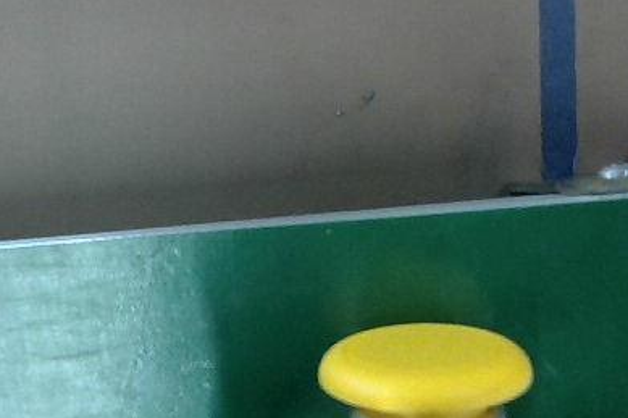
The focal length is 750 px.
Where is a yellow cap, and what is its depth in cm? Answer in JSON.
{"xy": [417, 378], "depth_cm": 14.2}
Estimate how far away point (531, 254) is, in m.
0.158
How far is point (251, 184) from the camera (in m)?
0.232
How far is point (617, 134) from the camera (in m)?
0.220
